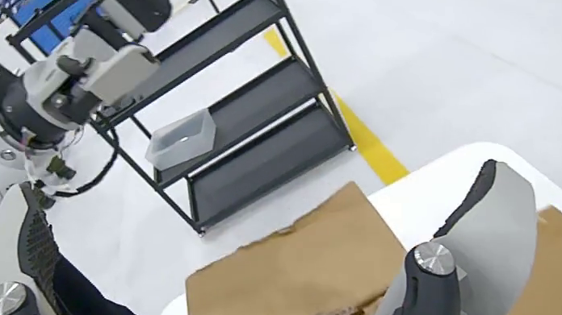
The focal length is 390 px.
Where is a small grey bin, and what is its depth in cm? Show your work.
Position in the image: (182, 135)
Edge pixels: (147, 158), (215, 125)
Size in pixels = sqrt((215 - 147)**2 + (158 - 125)**2) = 76 px
Physical size ~ 30.4 cm
Depth = focal length * physical size / size in pixels = 390 * 30.4 / 76 = 156.0 cm
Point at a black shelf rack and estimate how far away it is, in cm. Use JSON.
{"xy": [237, 96], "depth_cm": 169.9}
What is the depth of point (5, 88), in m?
0.296
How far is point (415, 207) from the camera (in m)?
0.537
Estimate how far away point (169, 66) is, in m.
1.380
